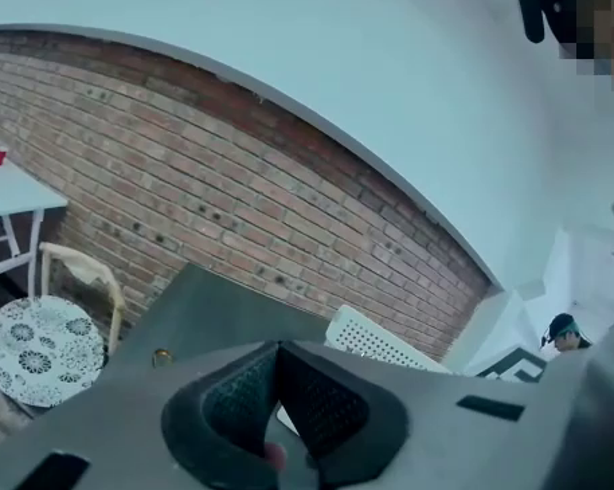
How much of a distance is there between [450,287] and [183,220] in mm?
1499

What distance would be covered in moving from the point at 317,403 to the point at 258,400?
2.7 cm

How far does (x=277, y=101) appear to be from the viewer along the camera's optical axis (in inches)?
23.69

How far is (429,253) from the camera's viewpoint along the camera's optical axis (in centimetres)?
103.0

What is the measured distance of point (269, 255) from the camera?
0.792 m

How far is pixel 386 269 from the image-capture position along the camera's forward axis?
97.1cm

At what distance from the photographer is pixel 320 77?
0.552 m

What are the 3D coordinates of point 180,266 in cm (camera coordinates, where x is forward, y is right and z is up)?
(70.0, -49.4, -8.8)

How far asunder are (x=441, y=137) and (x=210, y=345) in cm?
108.9

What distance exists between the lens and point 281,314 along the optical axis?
29.54 inches

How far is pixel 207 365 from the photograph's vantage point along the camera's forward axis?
70 millimetres

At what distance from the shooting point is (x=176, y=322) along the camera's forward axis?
0.405 metres

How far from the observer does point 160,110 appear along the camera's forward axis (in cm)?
54.1

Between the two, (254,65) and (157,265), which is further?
(157,265)

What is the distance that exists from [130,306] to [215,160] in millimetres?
736

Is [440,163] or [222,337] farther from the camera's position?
[440,163]

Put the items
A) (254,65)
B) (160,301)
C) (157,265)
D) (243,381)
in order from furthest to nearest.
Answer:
1. (157,265)
2. (254,65)
3. (160,301)
4. (243,381)

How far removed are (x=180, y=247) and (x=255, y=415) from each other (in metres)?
0.767

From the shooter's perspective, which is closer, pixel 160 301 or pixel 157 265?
pixel 160 301

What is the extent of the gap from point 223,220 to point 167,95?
0.533 metres

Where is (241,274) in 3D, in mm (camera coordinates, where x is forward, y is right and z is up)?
(777, -262, -120)

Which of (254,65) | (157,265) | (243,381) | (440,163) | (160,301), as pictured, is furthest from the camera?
(440,163)

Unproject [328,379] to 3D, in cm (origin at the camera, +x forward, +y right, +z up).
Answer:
(7.1, 1.0, -5.2)
